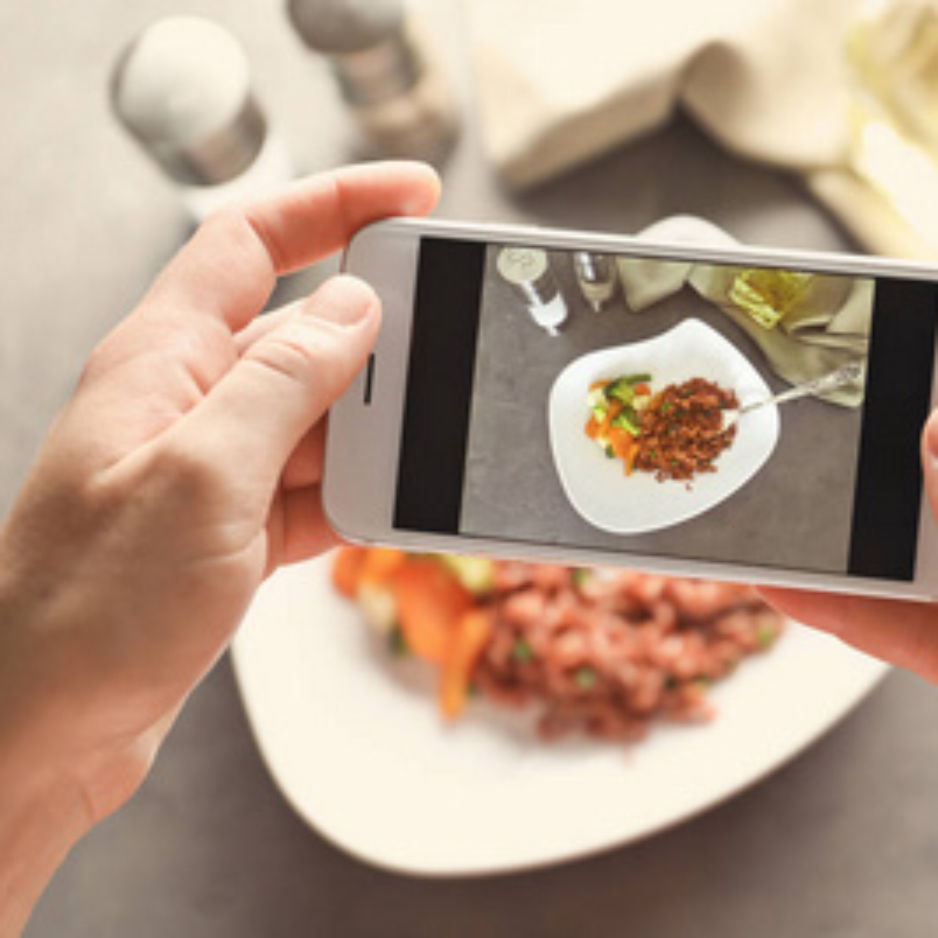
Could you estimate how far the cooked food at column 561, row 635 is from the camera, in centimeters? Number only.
70.5
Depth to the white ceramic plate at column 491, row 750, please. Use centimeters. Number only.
69.7
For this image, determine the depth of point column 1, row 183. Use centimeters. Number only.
79.0
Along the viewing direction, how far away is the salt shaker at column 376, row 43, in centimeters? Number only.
68.9
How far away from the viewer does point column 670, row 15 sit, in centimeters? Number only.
72.9
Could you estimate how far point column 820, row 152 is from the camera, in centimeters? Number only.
72.7
